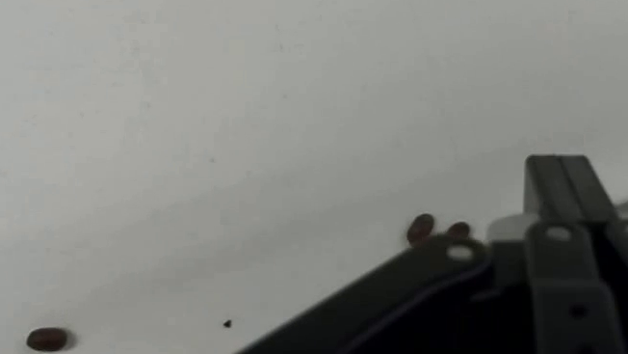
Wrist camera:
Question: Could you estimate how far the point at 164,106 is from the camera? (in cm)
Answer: Looks like 22.9 cm.

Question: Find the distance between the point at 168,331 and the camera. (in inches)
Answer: About 9.6 in.

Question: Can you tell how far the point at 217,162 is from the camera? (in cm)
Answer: The depth is 23.3 cm.

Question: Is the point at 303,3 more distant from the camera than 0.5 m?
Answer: no

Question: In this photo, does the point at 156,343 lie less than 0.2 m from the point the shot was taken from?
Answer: no

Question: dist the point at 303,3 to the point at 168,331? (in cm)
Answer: My estimate is 11.4 cm.

